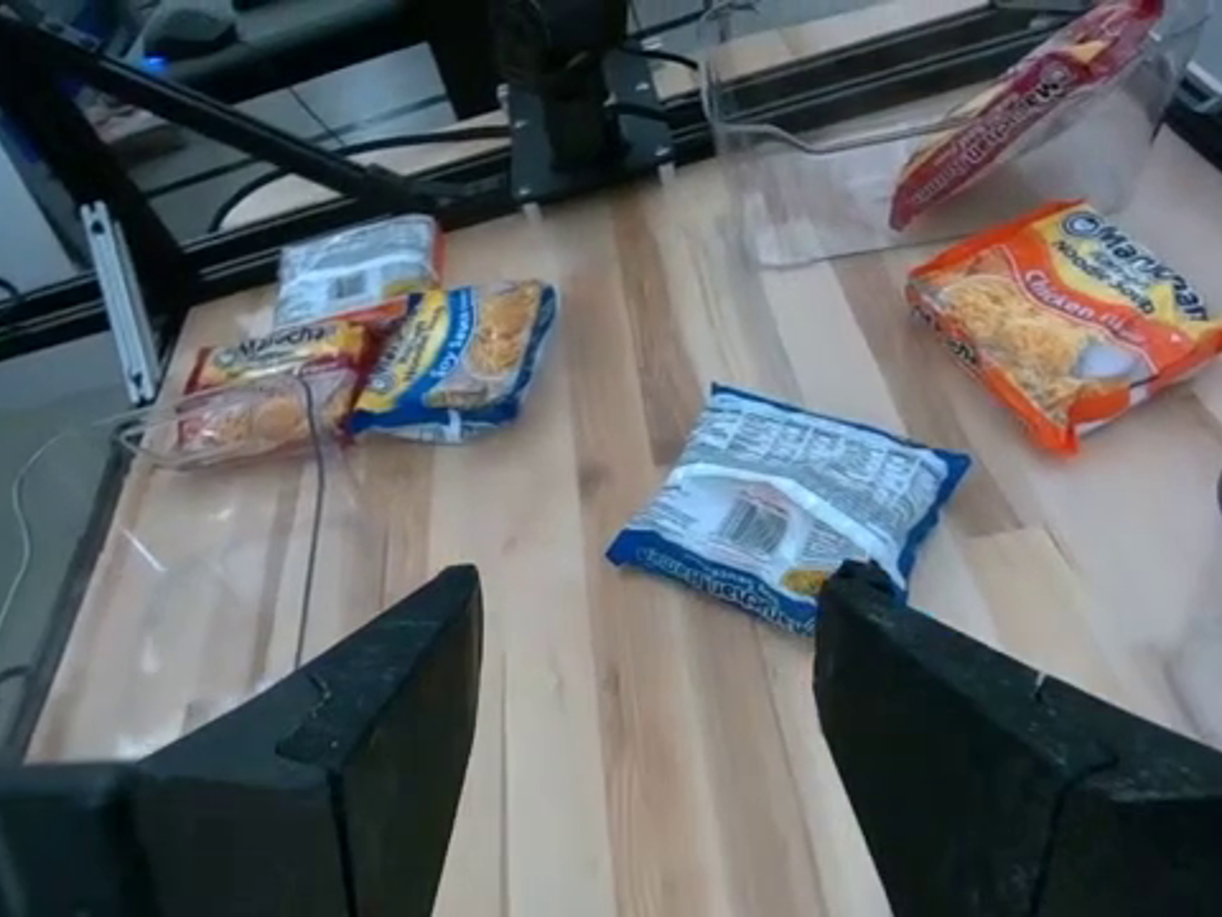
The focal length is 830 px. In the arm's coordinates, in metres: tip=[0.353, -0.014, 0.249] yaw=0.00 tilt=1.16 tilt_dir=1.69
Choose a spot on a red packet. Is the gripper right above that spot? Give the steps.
Red packet: at (1032, 95)
Spot straight below the gripper: below the image
Gap right in the image ≈ 0.202 m
Gap up in the image ≈ 0.378 m
Image right, in the arm's axes = (cos(yaw), sin(yaw)) = (cos(0.00), sin(0.00)) = (1.000, 0.000)
Image up, in the arm's axes = (-sin(yaw), cos(yaw)) = (0.000, 1.000)
Move = gap right * image right + gap up * image up = 0.202 * (1.000, 0.000) + 0.378 * (0.000, 1.000) = (0.202, 0.378) m
New position = tip + move = (0.353, -0.014) + (0.202, 0.378) = (0.555, 0.364) m
Distance to move = sqrt(0.202^2 + 0.378^2) = 0.429 m
Lined up (within 0.02 m)? 0.429 >= 0.02, so no
